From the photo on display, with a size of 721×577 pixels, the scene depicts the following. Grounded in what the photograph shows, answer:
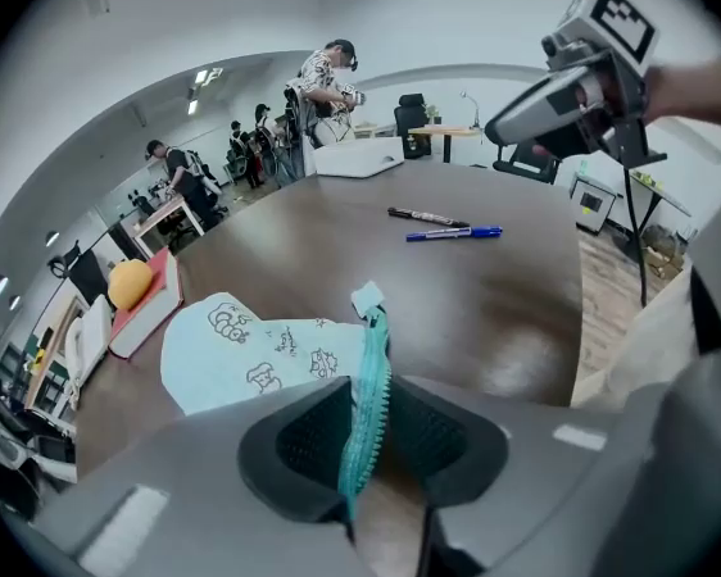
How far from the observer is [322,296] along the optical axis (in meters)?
0.222

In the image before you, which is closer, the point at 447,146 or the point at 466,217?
the point at 466,217

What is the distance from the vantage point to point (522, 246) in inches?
8.30

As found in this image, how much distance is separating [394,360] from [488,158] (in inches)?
112.36

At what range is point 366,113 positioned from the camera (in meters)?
2.407

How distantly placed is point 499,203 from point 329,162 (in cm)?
51.7

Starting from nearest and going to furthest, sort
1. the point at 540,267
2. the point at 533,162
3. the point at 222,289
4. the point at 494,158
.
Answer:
1. the point at 540,267
2. the point at 222,289
3. the point at 533,162
4. the point at 494,158

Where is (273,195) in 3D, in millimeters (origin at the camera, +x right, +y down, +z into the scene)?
(-290, -307, 575)

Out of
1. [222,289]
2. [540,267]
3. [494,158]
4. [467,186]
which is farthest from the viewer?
[494,158]

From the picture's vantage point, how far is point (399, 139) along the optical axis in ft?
1.714

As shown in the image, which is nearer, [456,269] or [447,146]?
[456,269]

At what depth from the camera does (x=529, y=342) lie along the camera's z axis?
13.2cm

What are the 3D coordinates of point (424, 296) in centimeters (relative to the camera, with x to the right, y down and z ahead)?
(6.5, 0.9, 19.2)

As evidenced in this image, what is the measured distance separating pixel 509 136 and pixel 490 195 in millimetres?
257

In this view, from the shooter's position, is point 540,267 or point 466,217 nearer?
point 540,267

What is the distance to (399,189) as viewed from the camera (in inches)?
15.93

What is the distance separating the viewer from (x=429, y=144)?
1991 millimetres

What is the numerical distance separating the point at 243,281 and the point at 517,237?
41.9 centimetres

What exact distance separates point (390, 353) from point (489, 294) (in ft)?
0.393

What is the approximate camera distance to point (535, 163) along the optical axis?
3.913ft

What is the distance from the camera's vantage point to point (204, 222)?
2559 mm

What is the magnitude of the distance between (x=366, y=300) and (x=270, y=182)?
489.1 centimetres

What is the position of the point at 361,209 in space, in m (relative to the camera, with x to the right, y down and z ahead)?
(0.000, -0.155, 0.360)
